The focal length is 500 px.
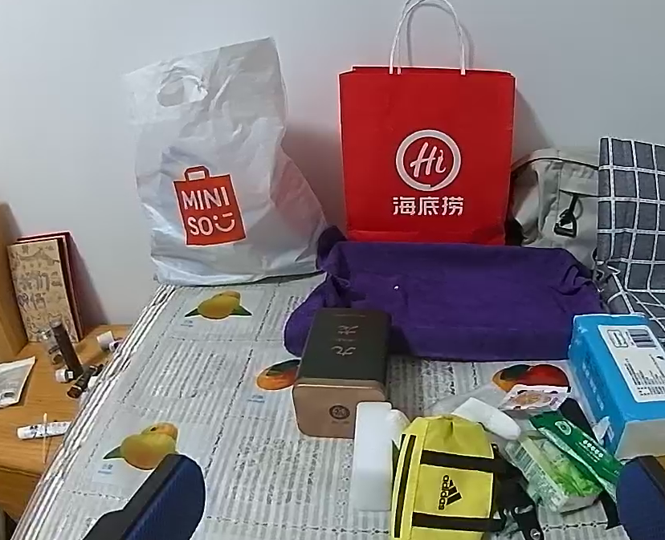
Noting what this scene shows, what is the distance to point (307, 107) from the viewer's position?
73.4cm

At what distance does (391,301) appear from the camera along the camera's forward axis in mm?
613

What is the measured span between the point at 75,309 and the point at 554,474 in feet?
2.94

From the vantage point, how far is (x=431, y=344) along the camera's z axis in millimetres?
506

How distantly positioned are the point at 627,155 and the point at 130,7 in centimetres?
78.0

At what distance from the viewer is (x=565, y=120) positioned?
2.282 feet

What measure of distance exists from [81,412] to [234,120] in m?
0.37

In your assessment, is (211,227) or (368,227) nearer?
(211,227)

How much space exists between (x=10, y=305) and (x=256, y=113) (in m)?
0.71

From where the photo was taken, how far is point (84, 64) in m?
0.72

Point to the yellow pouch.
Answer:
(441, 488)

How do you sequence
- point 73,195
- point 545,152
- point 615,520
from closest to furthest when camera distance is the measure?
1. point 615,520
2. point 545,152
3. point 73,195

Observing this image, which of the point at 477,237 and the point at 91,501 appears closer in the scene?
the point at 91,501

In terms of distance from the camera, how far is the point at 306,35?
2.236ft

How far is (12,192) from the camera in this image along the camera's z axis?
84.4 centimetres

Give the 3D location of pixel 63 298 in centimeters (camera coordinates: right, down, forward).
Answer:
(-53.5, 4.4, 87.5)

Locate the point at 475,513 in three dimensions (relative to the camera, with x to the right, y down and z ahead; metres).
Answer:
(0.101, 0.178, 0.319)

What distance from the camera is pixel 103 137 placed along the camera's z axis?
78.1 centimetres
